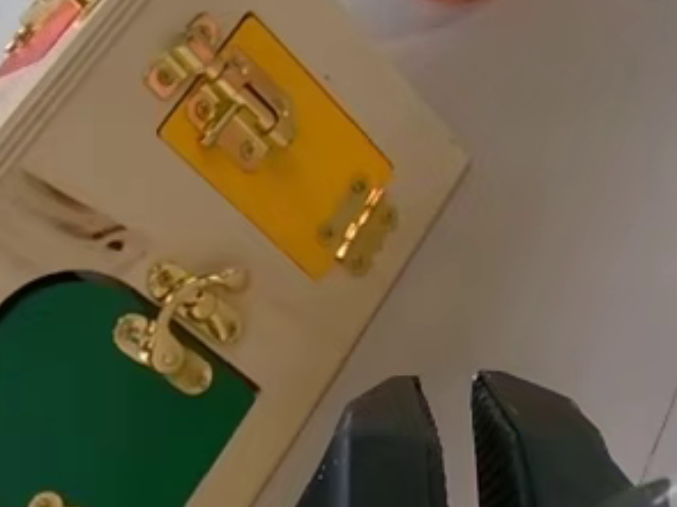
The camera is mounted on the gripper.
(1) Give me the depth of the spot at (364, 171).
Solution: About 27 centimetres.
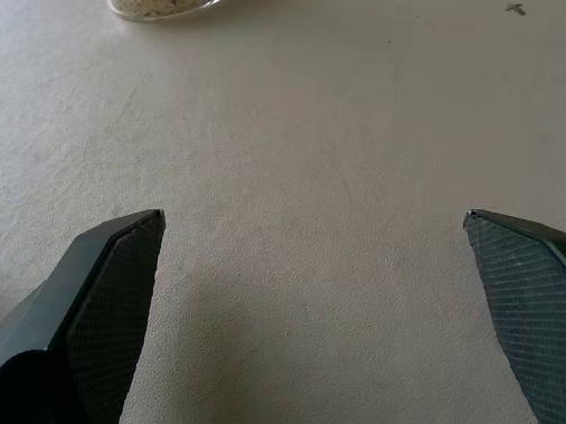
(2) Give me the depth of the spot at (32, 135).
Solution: About 14 centimetres.
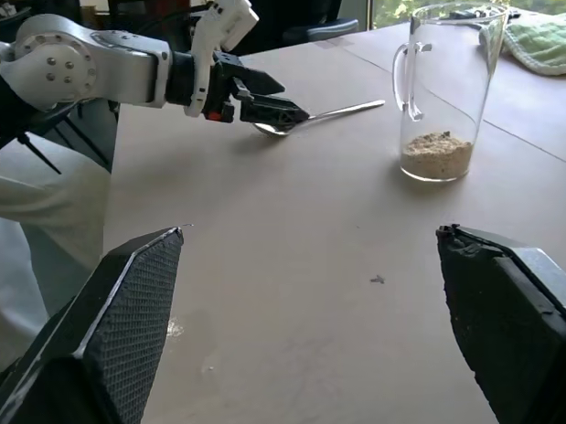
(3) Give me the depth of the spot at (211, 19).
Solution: About 32 centimetres.
